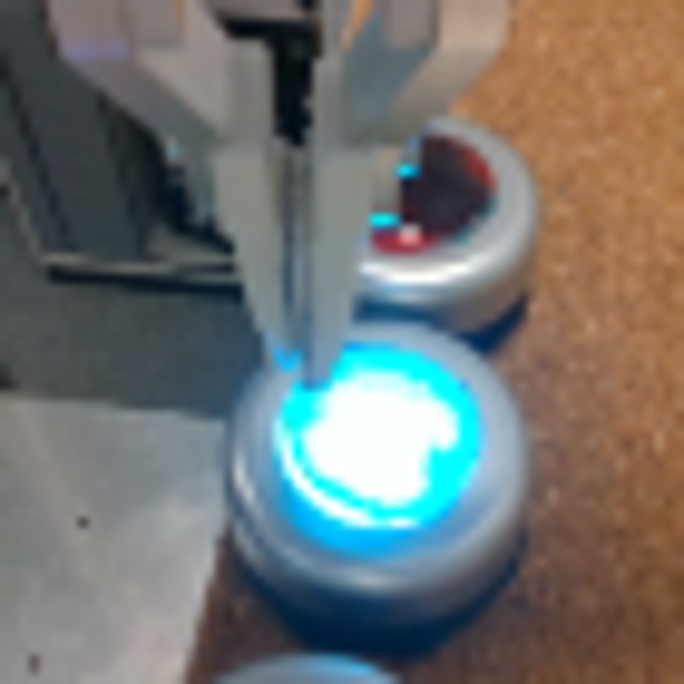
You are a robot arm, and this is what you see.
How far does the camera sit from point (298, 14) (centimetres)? 154.6cm
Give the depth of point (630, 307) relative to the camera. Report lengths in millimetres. 291mm
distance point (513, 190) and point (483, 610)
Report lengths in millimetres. 106mm
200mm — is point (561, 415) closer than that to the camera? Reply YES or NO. NO
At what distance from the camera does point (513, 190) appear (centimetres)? 26.6cm
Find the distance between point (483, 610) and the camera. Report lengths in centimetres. 23.9cm
